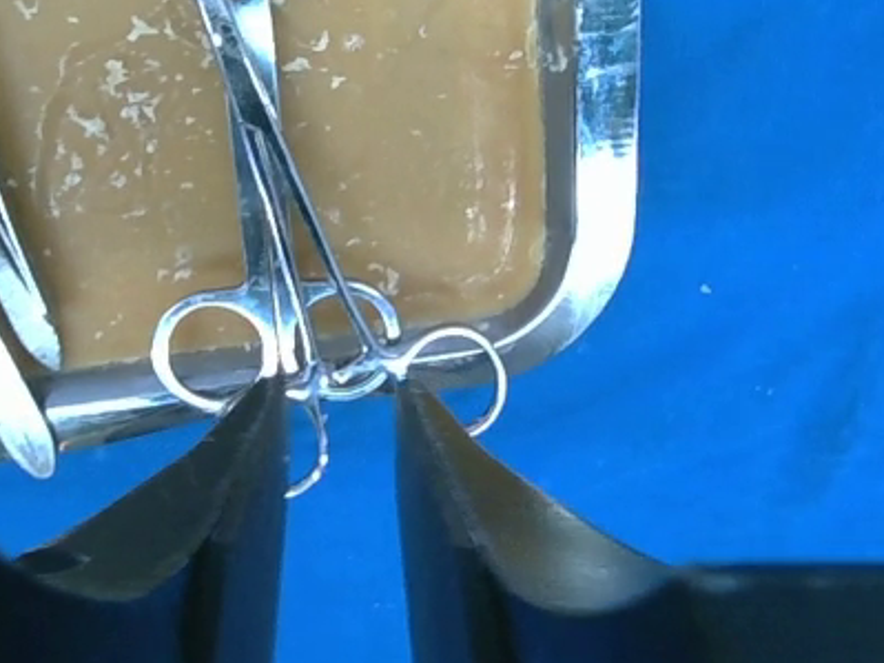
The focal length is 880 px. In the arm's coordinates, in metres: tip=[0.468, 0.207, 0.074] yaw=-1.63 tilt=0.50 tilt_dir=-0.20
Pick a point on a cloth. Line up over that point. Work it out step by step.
Cloth: at (840, 83)
Spot straight below the gripper: (324, 292)
Gap right in the image ≈ 0.112 m
Gap up in the image ≈ 0.046 m
Image right, in the arm's axes = (cos(yaw), sin(yaw)) = (cos(-1.63), sin(-1.63)) = (-0.059, -0.998)
Image up, in the arm's axes = (-sin(yaw), cos(yaw)) = (0.998, -0.059)
Move = gap right × image right + gap up × image up = 0.112 × (-0.059, -0.998) + 0.046 × (0.998, -0.059) = (0.039, -0.114) m
Goal = tip + move = (0.468, 0.207) + (0.039, -0.114) = (0.507, 0.093) m
Length of the move = √(0.039² + (-0.114)²) = 0.120 m
Lined up to begin with (within 0.02 m)? 0.120 ≥ 0.02, so no
